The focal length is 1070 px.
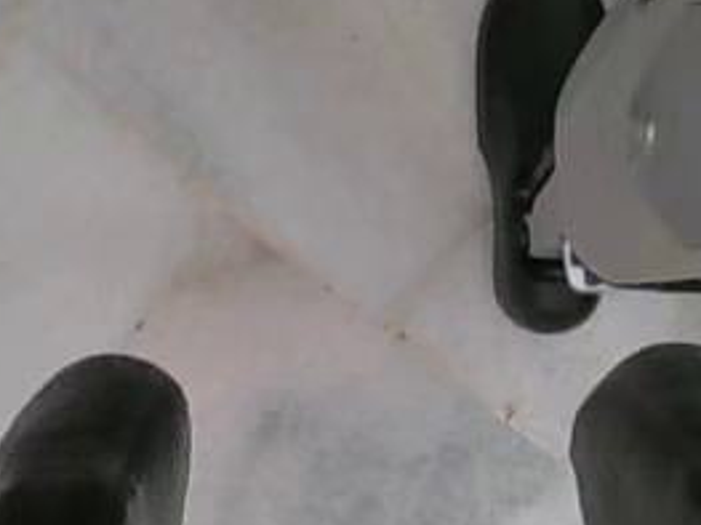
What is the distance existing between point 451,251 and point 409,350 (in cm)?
6.0

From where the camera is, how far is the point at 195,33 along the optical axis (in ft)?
1.897

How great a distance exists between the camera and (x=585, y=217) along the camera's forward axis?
13.81 inches

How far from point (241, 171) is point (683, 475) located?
0.519 m

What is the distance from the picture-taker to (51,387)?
0.095m

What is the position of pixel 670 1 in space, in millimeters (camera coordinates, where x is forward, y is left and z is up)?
(264, -75, 61)

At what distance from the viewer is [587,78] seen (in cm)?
33.5

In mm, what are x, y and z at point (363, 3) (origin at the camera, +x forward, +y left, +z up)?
(576, -7, 133)

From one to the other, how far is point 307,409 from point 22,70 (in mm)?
242

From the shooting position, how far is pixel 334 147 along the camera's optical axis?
0.587m

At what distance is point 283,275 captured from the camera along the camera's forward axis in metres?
0.597

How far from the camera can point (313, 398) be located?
0.607m

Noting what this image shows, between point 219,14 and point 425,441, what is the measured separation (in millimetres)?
259

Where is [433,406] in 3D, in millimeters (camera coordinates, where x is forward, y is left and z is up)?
(606, -47, -82)

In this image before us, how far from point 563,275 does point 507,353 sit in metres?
0.057

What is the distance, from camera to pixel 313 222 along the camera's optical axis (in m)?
0.593

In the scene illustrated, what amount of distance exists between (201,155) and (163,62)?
52mm

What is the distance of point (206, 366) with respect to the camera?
605 millimetres
